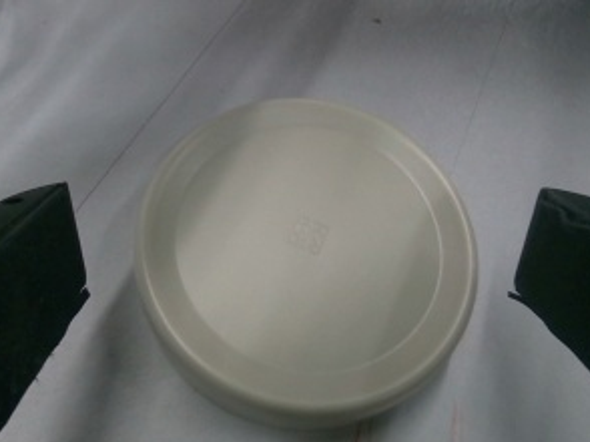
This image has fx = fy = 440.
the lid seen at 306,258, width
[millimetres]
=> 80 mm
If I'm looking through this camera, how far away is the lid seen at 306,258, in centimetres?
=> 10 cm
